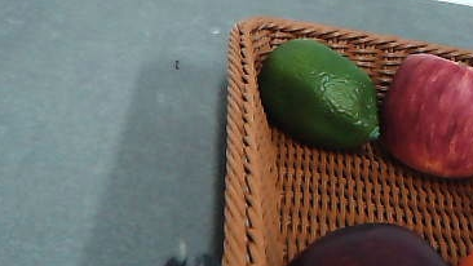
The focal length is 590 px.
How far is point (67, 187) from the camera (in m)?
0.33
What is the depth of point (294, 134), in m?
0.37
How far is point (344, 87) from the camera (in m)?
0.35
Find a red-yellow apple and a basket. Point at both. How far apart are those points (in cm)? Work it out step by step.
Red-yellow apple: pixel (447, 110), depth: about 32.8 cm
Basket: pixel (292, 191), depth: about 33.3 cm
Gap across the image: about 9.7 cm
Depth gap = 33.3 - 32.8 = 0.5 cm
Straight-line distance = sqrt(gap across the image^2 + depth gap^2) = sqrt(9.7^2 + 0.5^2) = 9.7 cm
